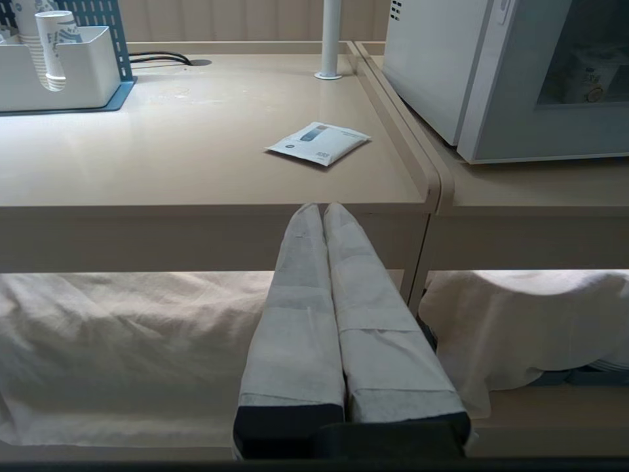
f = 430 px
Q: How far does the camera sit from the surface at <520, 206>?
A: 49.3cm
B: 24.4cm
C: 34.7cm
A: A
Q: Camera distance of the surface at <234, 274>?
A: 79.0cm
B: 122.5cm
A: A
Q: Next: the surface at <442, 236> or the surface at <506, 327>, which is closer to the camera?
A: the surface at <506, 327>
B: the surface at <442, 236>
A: B
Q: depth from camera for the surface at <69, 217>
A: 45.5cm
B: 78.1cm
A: A
